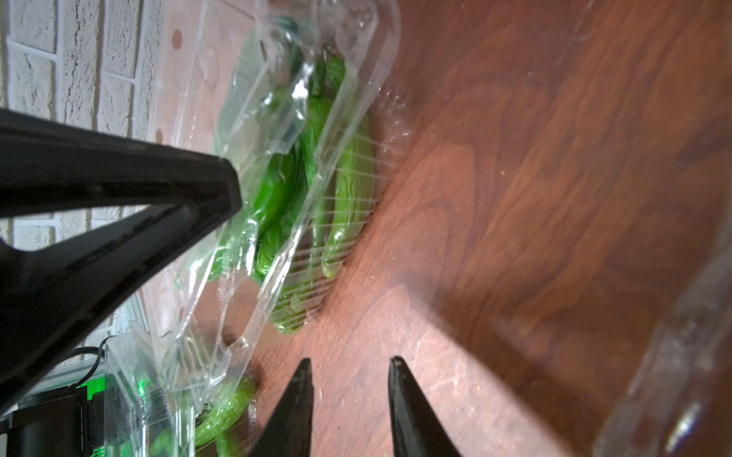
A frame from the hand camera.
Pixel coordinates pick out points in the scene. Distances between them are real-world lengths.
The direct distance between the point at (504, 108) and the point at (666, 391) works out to 8.6 cm.
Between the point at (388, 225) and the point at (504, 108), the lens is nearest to the point at (504, 108).
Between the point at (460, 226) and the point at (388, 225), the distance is 3.3 cm.
